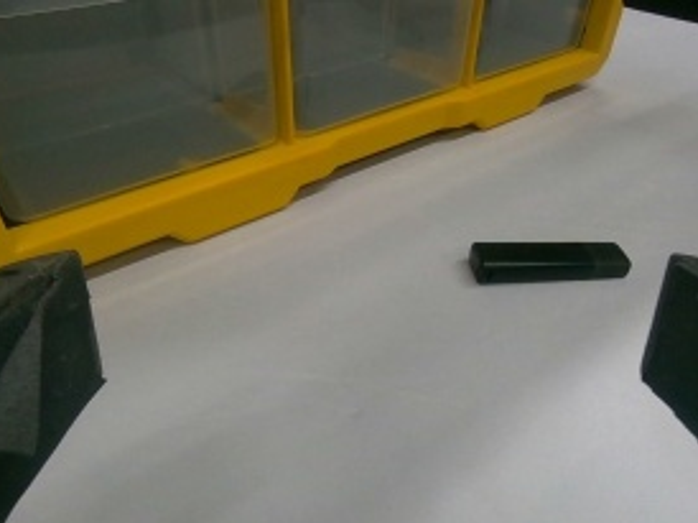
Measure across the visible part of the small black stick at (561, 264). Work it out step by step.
True span ~ 6.4 cm
Edge pixels: (470, 264), (630, 264)
Span in pixels = 630 - 470 = 160 px
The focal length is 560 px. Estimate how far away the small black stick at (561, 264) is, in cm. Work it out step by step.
Depth = focal length * true span / span in pixels = 560 * 6.4 / 160 = 22.4 cm
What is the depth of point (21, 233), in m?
0.19
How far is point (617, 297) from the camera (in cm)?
21.3
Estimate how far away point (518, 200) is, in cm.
26.7
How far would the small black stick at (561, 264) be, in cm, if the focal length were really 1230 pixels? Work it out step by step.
Depth = focal length * true span / span in pixels = 1230 * 6.4 / 160 = 49.2 cm
